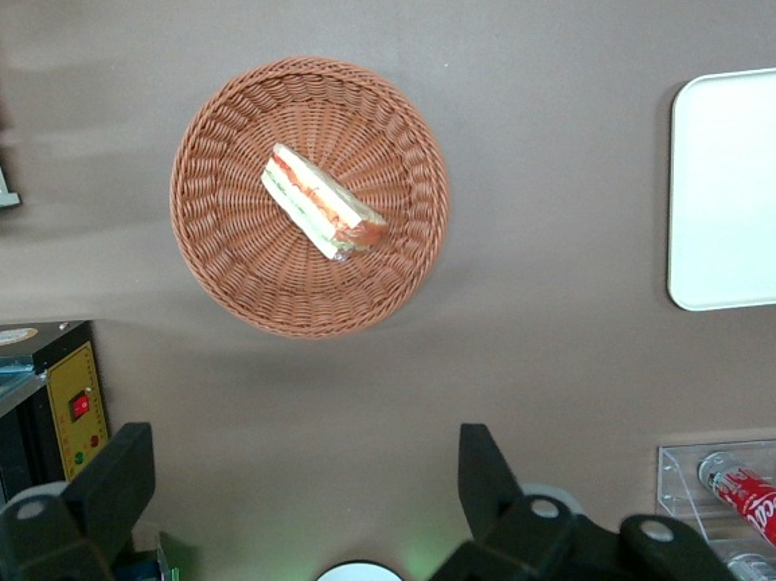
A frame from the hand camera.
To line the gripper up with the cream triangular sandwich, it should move 0.4 cm right and 3.6 cm up.
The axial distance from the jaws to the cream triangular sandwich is 33.2 cm.
